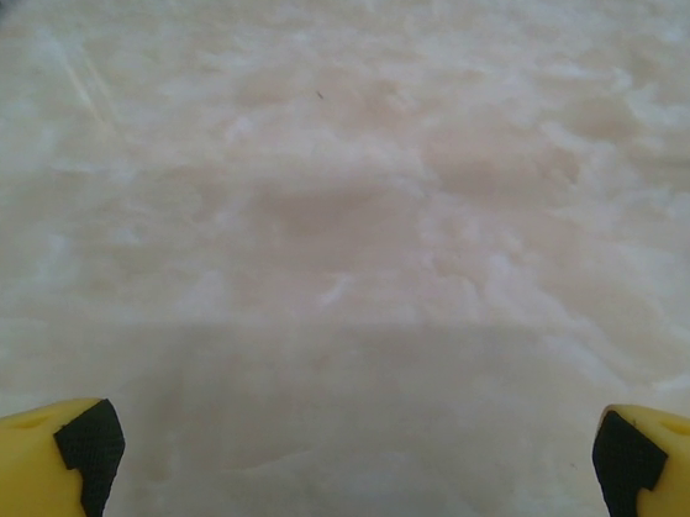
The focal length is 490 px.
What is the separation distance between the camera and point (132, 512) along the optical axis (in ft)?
0.464

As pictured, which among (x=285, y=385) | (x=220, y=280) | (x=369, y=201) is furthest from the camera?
(x=369, y=201)

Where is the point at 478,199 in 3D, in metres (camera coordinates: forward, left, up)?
(0.207, -0.057, 0.025)

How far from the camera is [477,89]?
0.826 ft

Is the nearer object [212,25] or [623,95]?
[623,95]

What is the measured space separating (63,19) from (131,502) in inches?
11.84

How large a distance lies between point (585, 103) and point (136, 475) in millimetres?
255

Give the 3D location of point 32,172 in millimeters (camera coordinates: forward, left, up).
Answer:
(224, 145, 40)

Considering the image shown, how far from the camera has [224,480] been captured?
0.146 m

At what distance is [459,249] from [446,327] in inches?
1.39

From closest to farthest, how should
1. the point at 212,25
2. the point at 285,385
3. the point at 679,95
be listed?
the point at 285,385
the point at 679,95
the point at 212,25

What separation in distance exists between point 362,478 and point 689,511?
0.304ft

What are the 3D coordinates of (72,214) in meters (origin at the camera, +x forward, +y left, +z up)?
(0.209, 0.117, 0.019)

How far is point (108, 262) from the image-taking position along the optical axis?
193 millimetres

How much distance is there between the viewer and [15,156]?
9.11 inches

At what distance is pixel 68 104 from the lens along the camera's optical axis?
0.834 feet

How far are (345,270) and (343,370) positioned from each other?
0.040 metres

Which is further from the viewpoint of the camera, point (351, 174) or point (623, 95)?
point (623, 95)

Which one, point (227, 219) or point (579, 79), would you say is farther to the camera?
point (579, 79)

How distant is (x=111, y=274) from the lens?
0.190 metres

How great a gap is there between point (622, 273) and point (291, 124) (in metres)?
0.161

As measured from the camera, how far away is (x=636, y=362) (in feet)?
0.534

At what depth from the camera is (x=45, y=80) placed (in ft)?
0.875
